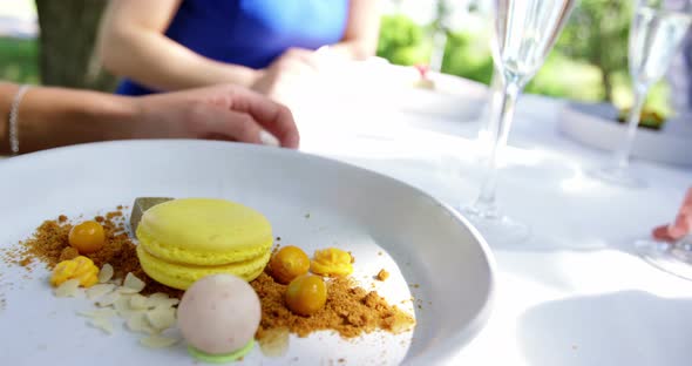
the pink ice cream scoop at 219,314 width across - 1.4 inches.
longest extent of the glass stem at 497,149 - 3.0 inches.
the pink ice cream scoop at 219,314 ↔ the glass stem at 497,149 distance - 8.2 inches.
